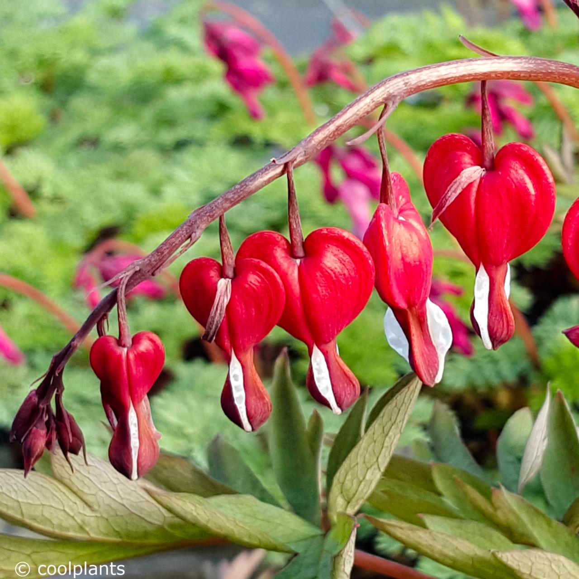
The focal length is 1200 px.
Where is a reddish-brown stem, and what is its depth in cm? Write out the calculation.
Position in the image: (385, 172)
Edges: (384, 108), (394, 213)
Apparent size = √((394 − 384)² + (213 − 108)²) = 105 px
Actual size ≈ 1.4 cm
Depth = focal length × actual size / apparent size = 1200 × 1.4 / 105 = 16.0 cm
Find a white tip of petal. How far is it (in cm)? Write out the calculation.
Position in the image: (438, 334)
Edges: (434, 303), (442, 378)
Apparent size = √((442 − 434)² + (378 − 303)²) = 75 px
Actual size ≈ 1.0 cm
Depth = focal length × actual size / apparent size = 1200 × 1.0 / 75 = 16.0 cm
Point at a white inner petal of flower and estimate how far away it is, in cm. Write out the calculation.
Position in the image: (485, 302)
Edges: (483, 266), (485, 347)
Apparent size = √((485 − 483)² + (347 − 266)²) = 81 px
Actual size ≈ 1.1 cm
Depth = focal length × actual size / apparent size = 1200 × 1.1 / 81 = 16.3 cm
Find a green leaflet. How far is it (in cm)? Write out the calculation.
Position in the image: (291, 446)
Edges: (278, 357), (306, 519)
Apparent size = √((306 − 278)² + (519 − 357)²) = 164 px
Actual size ≈ 2.8 cm
Depth = focal length × actual size / apparent size = 1200 × 2.8 / 164 = 20.5 cm
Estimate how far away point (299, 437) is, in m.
0.206
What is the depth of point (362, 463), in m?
0.182
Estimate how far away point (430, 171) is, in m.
0.166
